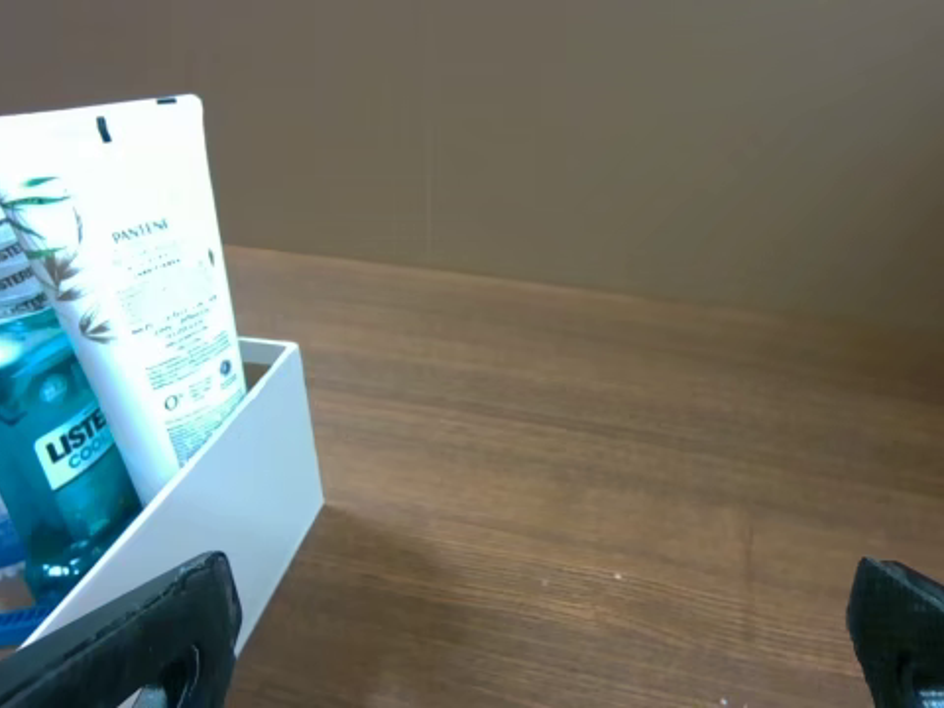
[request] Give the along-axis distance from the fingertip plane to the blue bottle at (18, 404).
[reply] 12.3cm
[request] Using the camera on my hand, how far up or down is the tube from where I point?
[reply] up: 3.9cm
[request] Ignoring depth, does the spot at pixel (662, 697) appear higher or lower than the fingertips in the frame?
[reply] lower
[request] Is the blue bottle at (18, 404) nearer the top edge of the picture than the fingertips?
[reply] yes
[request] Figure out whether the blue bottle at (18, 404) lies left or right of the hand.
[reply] left
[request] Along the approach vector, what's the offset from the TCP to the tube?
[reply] 14.2cm
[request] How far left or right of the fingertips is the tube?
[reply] left: 15.4cm
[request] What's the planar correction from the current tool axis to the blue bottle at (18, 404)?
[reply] left: 19.4cm, down: 3.9cm
